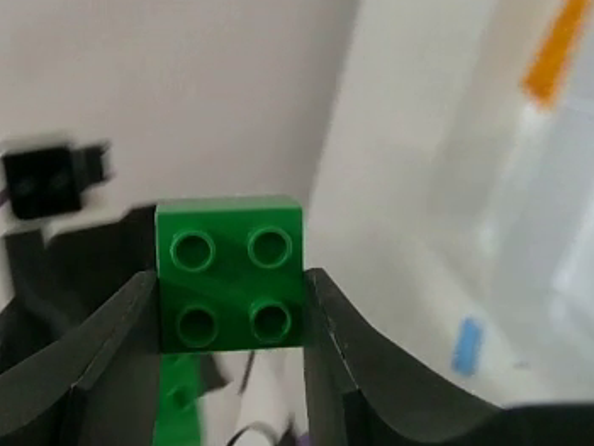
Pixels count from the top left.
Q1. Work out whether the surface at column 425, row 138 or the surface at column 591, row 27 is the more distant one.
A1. the surface at column 425, row 138

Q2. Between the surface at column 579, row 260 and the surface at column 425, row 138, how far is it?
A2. 0.216 m

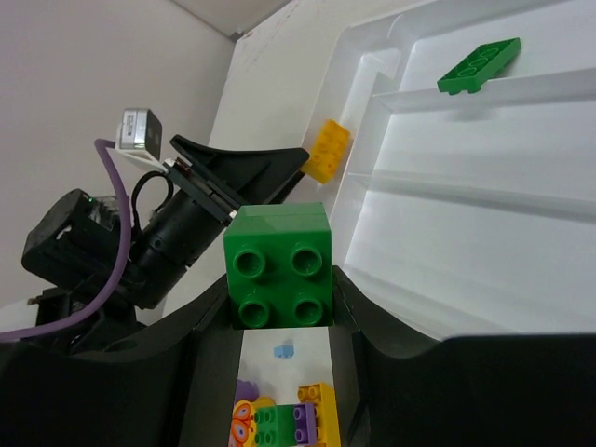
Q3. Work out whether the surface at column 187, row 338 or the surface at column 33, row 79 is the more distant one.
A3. the surface at column 33, row 79

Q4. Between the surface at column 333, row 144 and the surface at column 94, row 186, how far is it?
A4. 0.541 m

